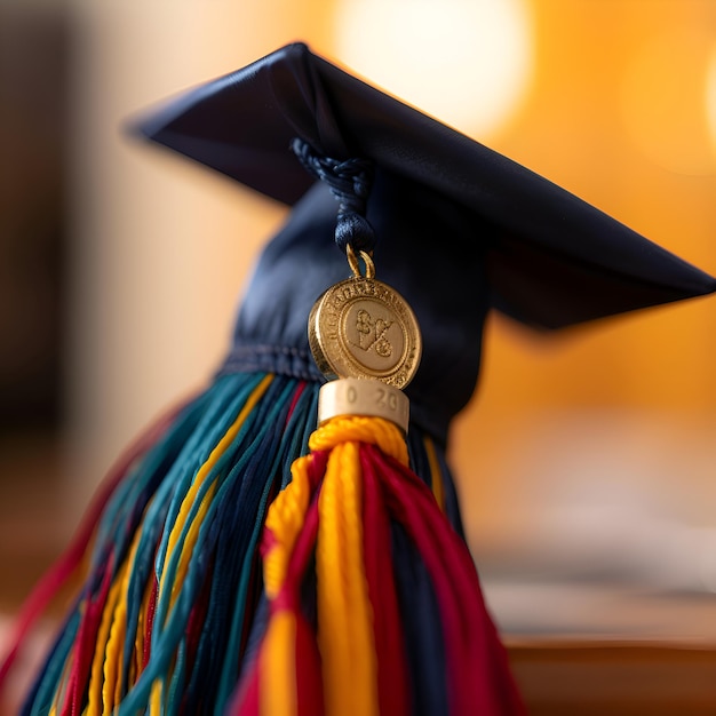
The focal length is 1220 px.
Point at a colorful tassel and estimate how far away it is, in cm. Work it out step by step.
Position in the image: (370, 593)
Opposite edges: (324, 423), (404, 714)
Apparent size = √((404 - 324)² + (714 - 423)²) = 302 px
True size ≈ 4.9 cm
Distance = focal length × true size / apparent size = 1220 × 4.9 / 302 = 19.8 cm
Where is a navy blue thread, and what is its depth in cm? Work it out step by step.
Position in the image: (344, 192)
Opposite edges: (297, 137), (372, 249)
Apparent size = √((372 - 297)² + (249 - 137)²) = 135 px
True size ≈ 2.5 cm
Distance = focal length × true size / apparent size = 1220 × 2.5 / 135 = 22.6 cm
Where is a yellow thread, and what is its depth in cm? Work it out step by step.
Position in the image: (203, 478)
Opposite edges: (159, 590), (267, 375)
Apparent size = √((267 - 159)² + (590 - 375)²) = 241 px
True size ≈ 4.4 cm
Distance = focal length × true size / apparent size = 1220 × 4.4 / 241 = 22.3 cm
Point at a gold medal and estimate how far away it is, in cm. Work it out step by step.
Position in the image: (365, 331)
Opposite edges: (331, 287), (406, 384)
Apparent size = √((406 - 331)² + (384 - 287)²) = 123 px
True size ≈ 2.3 cm
Distance = focal length × true size / apparent size = 1220 × 2.3 / 123 = 22.8 cm
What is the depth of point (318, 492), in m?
0.208
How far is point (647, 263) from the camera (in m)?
0.238
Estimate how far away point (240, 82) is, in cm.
22.9
